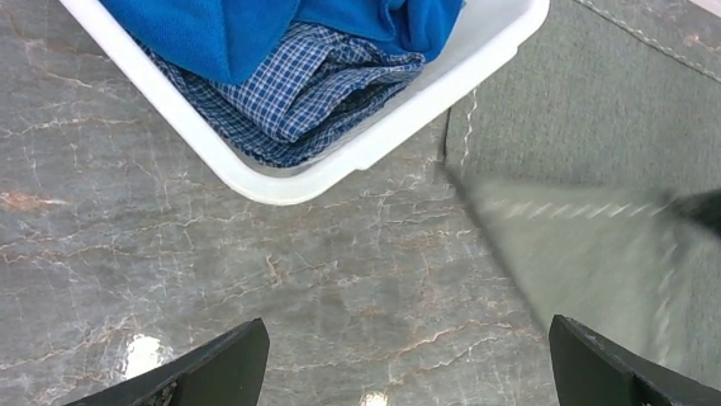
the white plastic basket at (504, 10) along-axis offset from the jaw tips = 28.4 cm
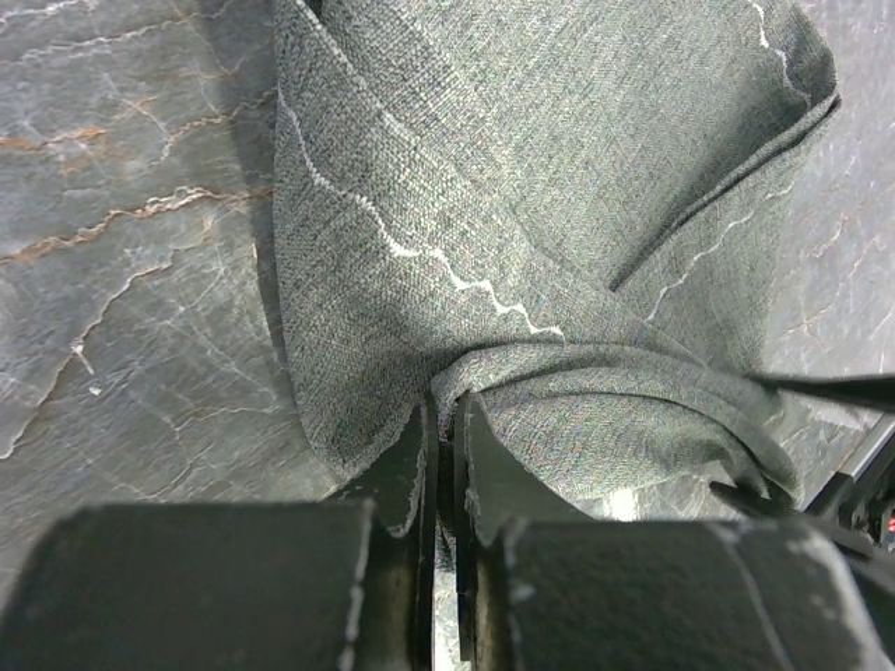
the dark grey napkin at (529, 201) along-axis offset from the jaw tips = 5.6 cm
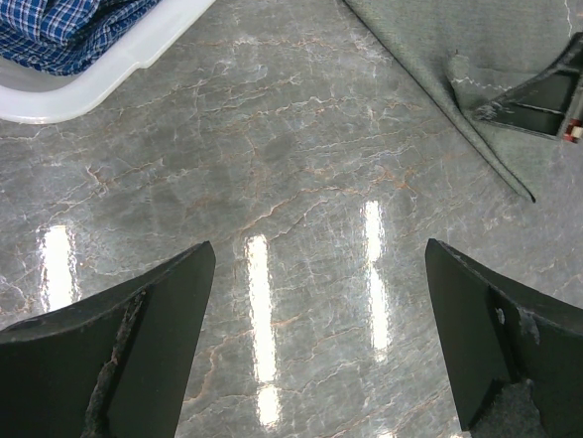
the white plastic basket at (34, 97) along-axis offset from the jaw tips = 6.5 cm
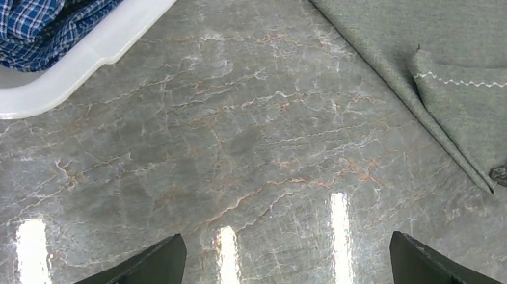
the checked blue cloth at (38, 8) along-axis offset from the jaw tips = 12.1 cm
